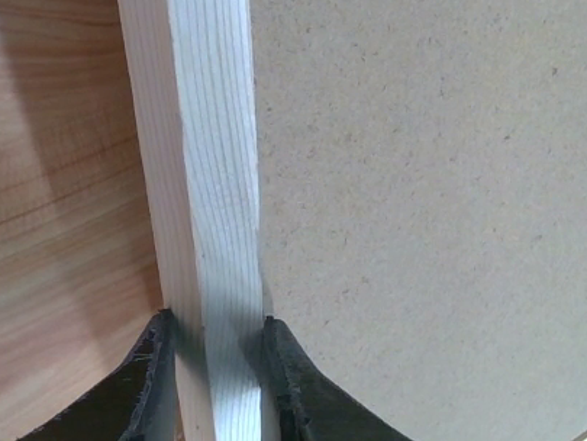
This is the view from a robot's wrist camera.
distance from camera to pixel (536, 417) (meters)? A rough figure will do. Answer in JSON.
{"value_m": 0.29}
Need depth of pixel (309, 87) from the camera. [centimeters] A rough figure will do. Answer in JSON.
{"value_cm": 15}
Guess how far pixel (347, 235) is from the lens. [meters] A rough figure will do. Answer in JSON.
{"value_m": 0.17}
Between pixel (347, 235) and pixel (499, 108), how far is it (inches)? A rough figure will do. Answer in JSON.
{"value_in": 2}
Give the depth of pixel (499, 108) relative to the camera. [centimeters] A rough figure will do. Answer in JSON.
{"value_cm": 19}
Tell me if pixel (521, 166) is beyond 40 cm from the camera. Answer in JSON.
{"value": false}
